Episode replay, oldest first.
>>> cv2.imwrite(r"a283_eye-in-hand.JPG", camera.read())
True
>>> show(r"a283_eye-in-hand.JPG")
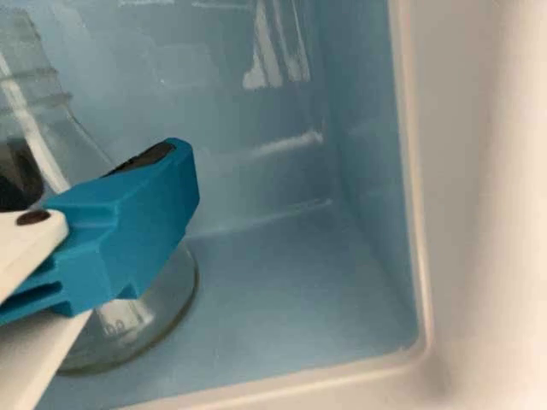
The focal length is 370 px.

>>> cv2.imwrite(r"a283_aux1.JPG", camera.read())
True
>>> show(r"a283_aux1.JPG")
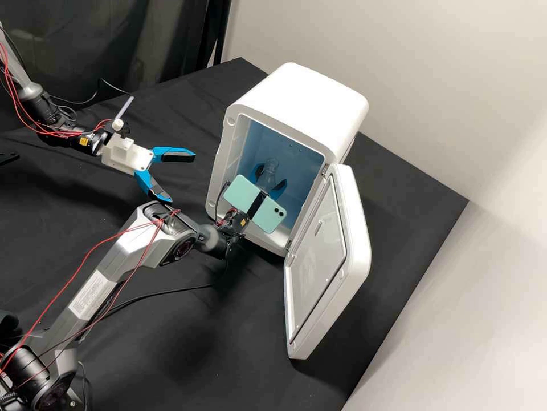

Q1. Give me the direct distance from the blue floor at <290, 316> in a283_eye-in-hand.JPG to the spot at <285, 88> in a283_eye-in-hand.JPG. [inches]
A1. 5.1

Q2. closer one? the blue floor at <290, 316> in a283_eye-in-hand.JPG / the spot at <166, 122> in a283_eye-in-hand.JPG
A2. blue floor at <290, 316> in a283_eye-in-hand.JPG

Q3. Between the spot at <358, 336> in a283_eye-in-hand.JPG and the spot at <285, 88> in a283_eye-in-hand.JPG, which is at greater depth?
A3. spot at <285, 88> in a283_eye-in-hand.JPG

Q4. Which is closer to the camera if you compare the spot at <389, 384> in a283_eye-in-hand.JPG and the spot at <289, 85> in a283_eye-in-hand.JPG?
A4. spot at <389, 384> in a283_eye-in-hand.JPG

